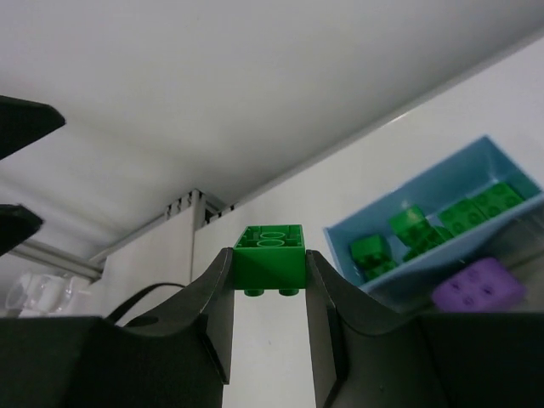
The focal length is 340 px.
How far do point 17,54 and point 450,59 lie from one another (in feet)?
2.008

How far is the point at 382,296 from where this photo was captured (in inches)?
11.76

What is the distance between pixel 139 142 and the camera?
0.573m

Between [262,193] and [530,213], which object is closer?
[530,213]

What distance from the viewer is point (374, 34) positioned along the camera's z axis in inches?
17.93

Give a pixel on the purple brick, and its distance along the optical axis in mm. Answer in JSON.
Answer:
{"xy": [476, 285], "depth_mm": 260}

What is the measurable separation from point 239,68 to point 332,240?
0.299 m

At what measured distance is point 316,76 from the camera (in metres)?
0.498

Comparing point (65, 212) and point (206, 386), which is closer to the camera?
point (206, 386)

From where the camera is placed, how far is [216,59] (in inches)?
18.40

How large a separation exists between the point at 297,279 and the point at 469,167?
0.802 feet

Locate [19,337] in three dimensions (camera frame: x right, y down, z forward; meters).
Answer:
(-0.025, 0.013, 0.032)

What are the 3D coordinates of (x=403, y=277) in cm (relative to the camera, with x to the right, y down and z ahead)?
(10.6, 5.9, 28.2)

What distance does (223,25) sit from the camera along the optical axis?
1.419 ft

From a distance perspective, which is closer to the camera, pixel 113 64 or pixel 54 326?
pixel 54 326

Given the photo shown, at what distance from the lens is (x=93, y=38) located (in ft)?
1.444

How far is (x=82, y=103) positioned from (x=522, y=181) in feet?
1.873

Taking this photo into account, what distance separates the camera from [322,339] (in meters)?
0.100
